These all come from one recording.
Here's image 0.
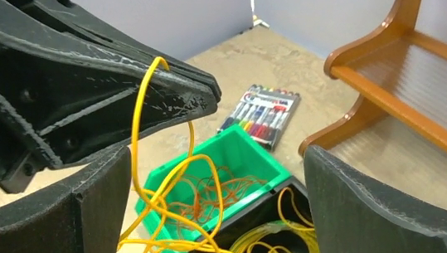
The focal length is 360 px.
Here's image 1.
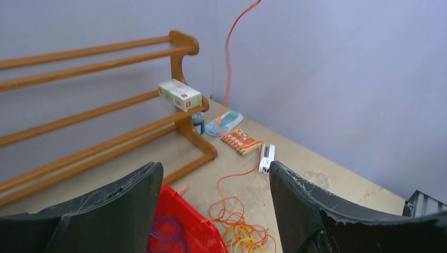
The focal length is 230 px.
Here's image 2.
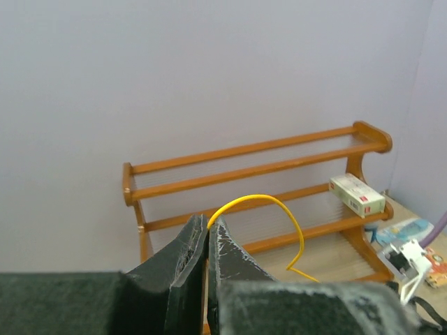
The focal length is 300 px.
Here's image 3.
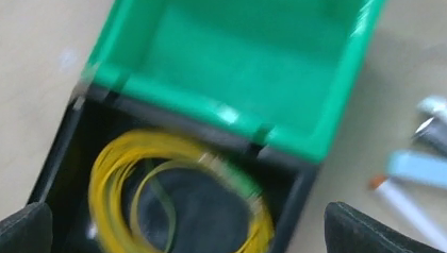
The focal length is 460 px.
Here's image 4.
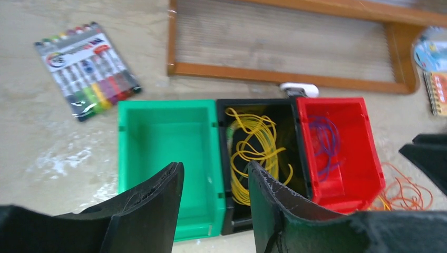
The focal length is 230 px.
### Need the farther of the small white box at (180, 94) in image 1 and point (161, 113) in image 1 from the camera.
Checking the small white box at (180, 94) in image 1 against point (161, 113) in image 1, the farther from the camera turns out to be point (161, 113) in image 1.

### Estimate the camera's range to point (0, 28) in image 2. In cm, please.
Along the camera's viewing axis, point (0, 28) in image 2 is 43.8 centimetres out.

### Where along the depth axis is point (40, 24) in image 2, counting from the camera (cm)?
From where the picture was taken, point (40, 24) in image 2 is about 45.1 centimetres away.

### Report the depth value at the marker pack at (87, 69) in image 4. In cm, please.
The camera depth at the marker pack at (87, 69) in image 4 is 34.1 centimetres.

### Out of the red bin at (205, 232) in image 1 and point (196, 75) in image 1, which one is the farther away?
Ranking the red bin at (205, 232) in image 1 and point (196, 75) in image 1 by depth, the farther comes out as point (196, 75) in image 1.

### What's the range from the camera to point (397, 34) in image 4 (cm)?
Measured from the camera, point (397, 34) in image 4 is 48.5 centimetres away.

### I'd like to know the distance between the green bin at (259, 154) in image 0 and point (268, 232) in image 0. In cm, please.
The estimated distance from point (268, 232) in image 0 to the green bin at (259, 154) in image 0 is 9.8 centimetres.

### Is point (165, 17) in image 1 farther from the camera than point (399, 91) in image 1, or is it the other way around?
From the camera's viewpoint, the farther of point (165, 17) in image 1 and point (399, 91) in image 1 is point (165, 17) in image 1.

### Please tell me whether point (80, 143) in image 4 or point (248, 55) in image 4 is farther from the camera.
Of point (80, 143) in image 4 and point (248, 55) in image 4, the more remote from the camera is point (248, 55) in image 4.

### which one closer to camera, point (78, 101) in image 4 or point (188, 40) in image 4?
The nearer to the camera, of point (78, 101) in image 4 and point (188, 40) in image 4, is point (78, 101) in image 4.

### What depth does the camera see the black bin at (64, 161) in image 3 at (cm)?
The z-distance from the camera to the black bin at (64, 161) in image 3 is 30.8 centimetres.

